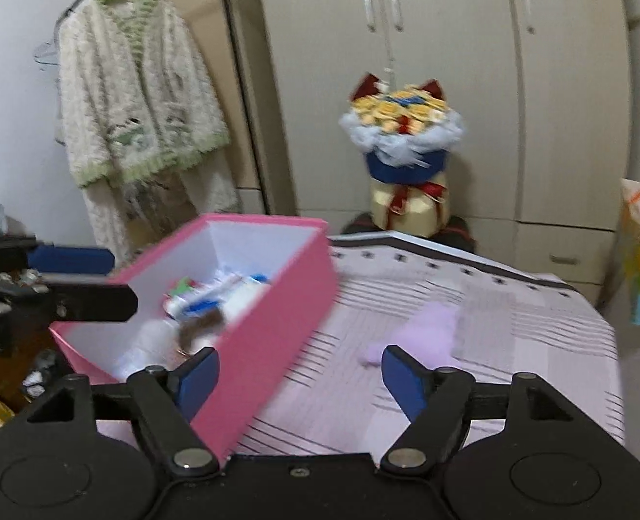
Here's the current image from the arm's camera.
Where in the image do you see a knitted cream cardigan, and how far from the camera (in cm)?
(134, 95), 90.1 cm
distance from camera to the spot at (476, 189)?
94.7 cm
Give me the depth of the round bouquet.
69.8 cm
